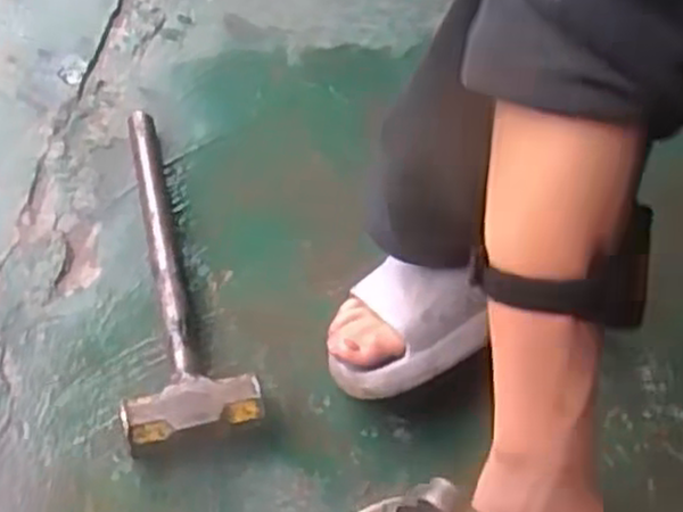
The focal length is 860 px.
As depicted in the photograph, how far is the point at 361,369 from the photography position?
2.264 feet

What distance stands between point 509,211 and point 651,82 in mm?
91

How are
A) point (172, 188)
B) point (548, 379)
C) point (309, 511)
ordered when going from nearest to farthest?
point (548, 379) < point (309, 511) < point (172, 188)

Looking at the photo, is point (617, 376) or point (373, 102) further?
point (373, 102)

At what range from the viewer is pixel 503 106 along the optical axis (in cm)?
41.4

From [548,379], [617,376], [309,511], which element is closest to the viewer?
[548,379]

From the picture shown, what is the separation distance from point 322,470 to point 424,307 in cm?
15.6

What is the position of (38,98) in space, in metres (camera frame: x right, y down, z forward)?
(-0.318, -0.166, 0.890)

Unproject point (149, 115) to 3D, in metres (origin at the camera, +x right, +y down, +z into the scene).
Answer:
(-0.197, -0.144, 0.876)

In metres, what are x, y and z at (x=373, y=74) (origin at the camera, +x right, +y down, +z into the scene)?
(0.036, -0.200, 0.952)

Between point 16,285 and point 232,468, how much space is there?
26.2 centimetres

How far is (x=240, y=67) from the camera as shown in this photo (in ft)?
3.054

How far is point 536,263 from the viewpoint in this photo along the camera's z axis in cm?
44.1

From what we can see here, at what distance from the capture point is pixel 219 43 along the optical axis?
0.948 metres

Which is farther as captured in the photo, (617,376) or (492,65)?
(617,376)

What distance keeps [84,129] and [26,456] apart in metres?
0.345

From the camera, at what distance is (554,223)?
42.7cm

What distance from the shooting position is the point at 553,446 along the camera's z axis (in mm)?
461

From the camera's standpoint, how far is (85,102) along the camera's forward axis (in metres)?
0.886

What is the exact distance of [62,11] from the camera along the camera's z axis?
928 mm

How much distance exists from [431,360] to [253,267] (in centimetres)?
21.2

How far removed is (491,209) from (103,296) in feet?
1.446

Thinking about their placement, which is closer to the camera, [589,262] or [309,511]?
[589,262]
